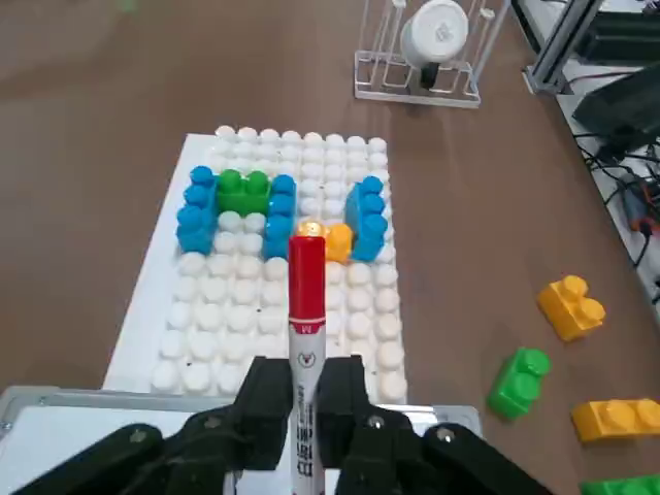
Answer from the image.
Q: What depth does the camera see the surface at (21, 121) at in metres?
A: About 0.589 meters.
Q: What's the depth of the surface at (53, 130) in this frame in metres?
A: About 0.584 meters.
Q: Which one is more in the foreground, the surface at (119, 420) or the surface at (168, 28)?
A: The surface at (119, 420).
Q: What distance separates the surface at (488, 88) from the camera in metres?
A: About 0.761 meters.
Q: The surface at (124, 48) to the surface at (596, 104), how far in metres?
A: About 0.842 meters.
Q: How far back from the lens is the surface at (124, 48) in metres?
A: About 0.713 meters.
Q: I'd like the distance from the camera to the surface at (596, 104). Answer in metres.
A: About 0.686 meters.
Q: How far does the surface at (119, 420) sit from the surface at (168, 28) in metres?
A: About 0.725 meters.
